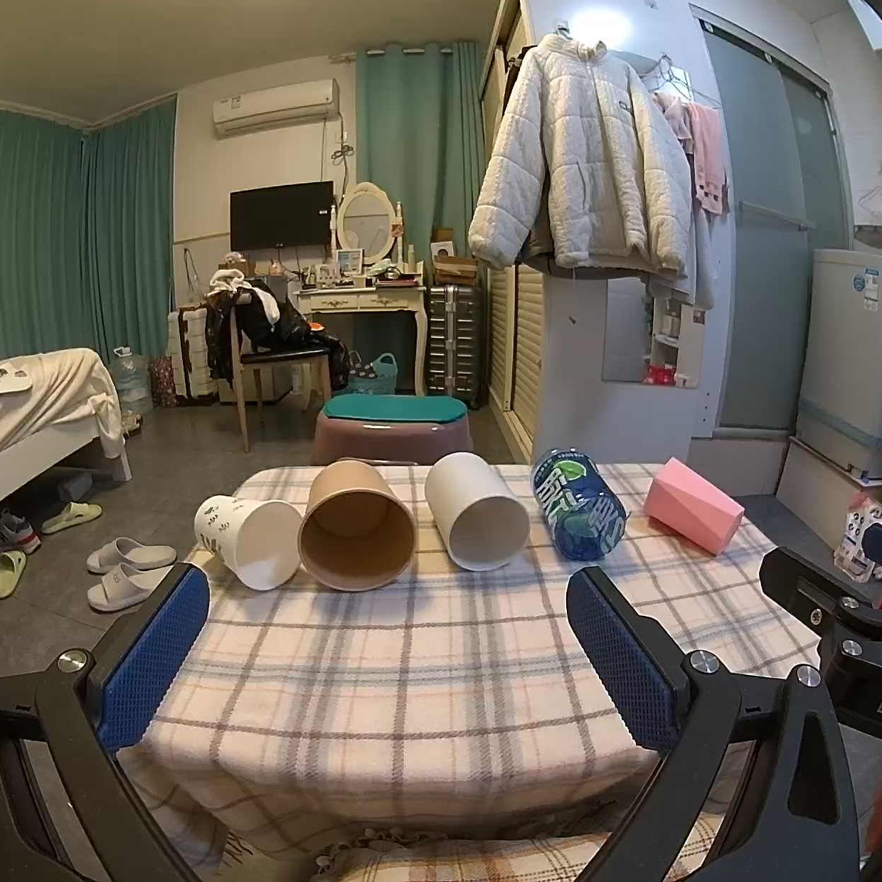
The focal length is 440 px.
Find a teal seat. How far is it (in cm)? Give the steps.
Position in the image: (376, 408)
Opposite edges: (324, 406), (466, 410)
Size in the image = √((466 − 324)² + (410 − 406)²) = 142 px
Physical size ≈ 31.3 cm
Depth = focal length × physical size / size in the image = 440 × 31.3 / 142 = 97.0 cm
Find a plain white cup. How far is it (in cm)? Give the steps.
Position in the image: (479, 517)
Opposite edges: (441, 537), (506, 484)
Size in the image = √((506 − 441)² + (537 − 484)²) = 84 px
Physical size ≈ 6.6 cm
Depth = focal length × physical size / size in the image = 440 × 6.6 / 84 = 34.6 cm
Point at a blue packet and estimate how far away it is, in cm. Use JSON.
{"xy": [586, 517], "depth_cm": 33.1}
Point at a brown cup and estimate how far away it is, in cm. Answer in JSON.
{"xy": [357, 533], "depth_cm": 40.2}
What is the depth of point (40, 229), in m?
2.262
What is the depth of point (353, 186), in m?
2.470
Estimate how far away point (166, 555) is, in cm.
114.6
